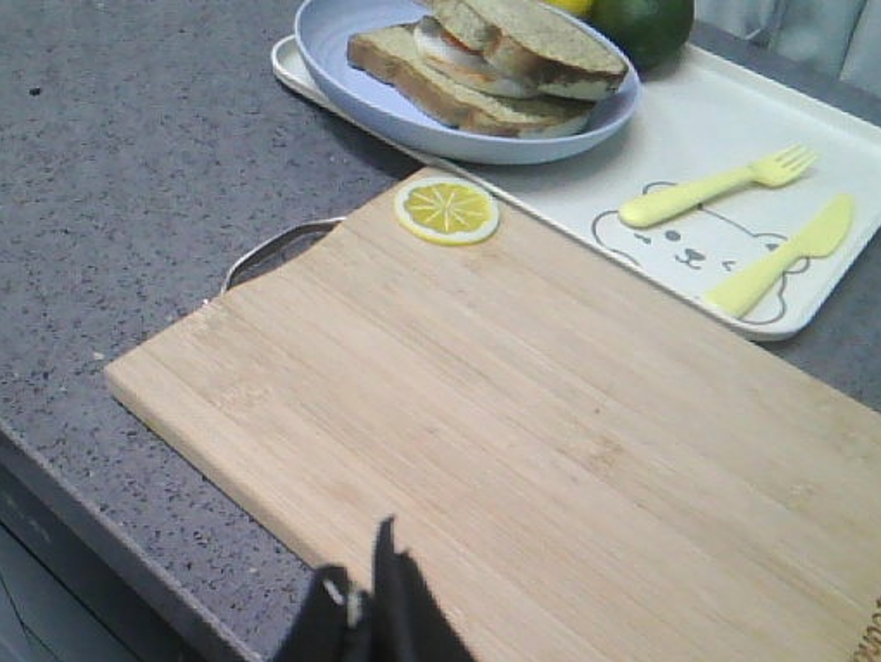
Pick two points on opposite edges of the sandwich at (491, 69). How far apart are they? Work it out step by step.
Actual size ≈ 16.2 cm
Opposite edges: (363, 69), (626, 69)
Apparent size = 626 - 363 = 263 px
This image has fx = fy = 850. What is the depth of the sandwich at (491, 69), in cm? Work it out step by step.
Distance = focal length * actual size / apparent size = 850 * 16.2 / 263 = 52.4 cm
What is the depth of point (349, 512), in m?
0.337
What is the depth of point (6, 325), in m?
0.405
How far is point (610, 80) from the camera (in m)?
0.510
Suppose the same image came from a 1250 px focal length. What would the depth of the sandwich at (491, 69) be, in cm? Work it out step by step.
Distance = focal length * actual size / apparent size = 1250 * 16.2 / 263 = 77.0 cm
